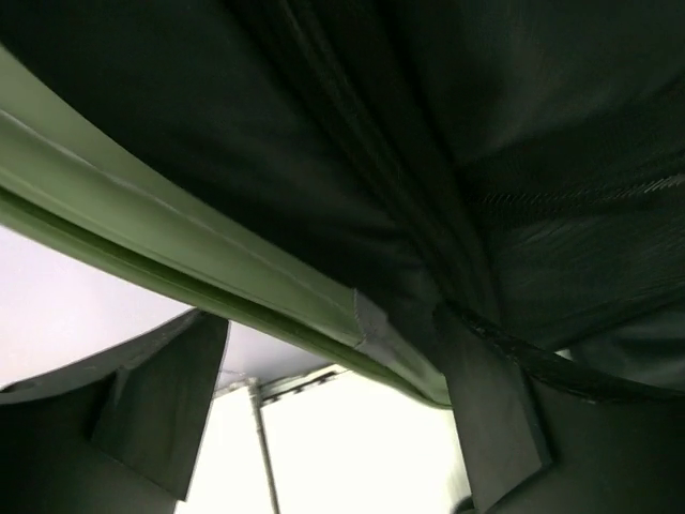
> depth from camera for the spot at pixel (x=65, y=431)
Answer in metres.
around 0.065 meters
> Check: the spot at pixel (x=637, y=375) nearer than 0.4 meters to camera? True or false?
true
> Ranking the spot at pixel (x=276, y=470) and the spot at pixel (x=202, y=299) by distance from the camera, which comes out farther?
the spot at pixel (x=276, y=470)
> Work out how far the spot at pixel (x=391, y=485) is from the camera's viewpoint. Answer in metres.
around 0.377 meters
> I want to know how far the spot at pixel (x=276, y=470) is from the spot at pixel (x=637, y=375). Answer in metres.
around 0.326 meters
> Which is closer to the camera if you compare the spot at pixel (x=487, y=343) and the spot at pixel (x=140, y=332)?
the spot at pixel (x=487, y=343)
